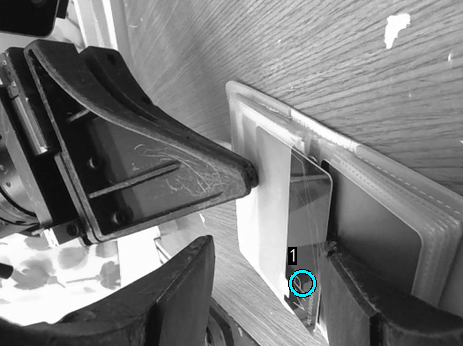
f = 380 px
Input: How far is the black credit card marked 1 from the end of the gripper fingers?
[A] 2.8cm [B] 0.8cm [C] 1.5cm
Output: [A] 2.8cm
